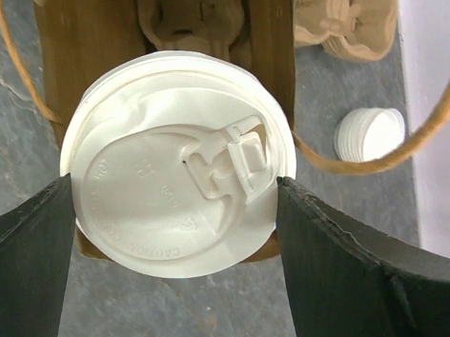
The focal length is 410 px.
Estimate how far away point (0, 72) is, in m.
0.388
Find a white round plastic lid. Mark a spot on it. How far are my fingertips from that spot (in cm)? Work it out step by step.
Where the fingertips would meet: at (176, 185), depth ≈ 15.0 cm
White round plastic lid: at (178, 148), depth ≈ 14.1 cm
Ahead = object depth − fingertip depth = 14.1 − 15.0 = -0.9 cm
Right of the fingertips ≈ 0.1 cm
Down from the fingertips ≈ -1.4 cm
Total distance = √(ahead² + right² + down²) = √((-0.9)² + 0.1² + (-1.4)²) = 1.7 cm
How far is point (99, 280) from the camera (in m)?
0.456
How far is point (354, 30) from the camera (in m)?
0.558
